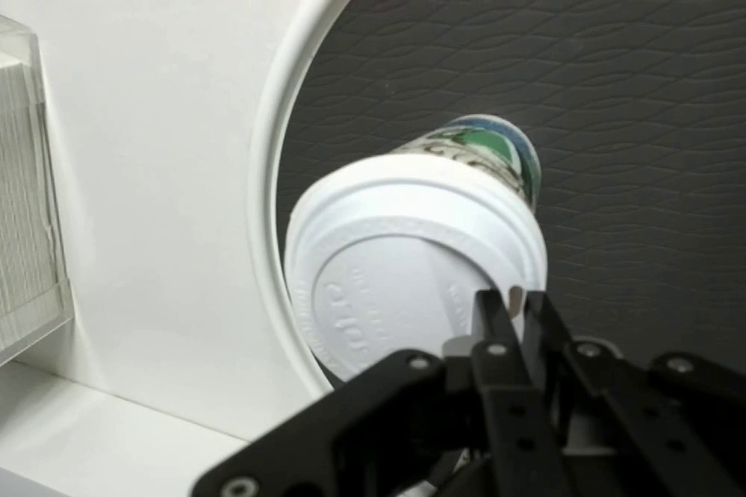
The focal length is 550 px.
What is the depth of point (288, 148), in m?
0.316
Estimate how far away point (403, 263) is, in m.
0.166
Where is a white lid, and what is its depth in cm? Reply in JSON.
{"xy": [414, 233], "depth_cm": 16.1}
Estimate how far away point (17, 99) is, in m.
0.376
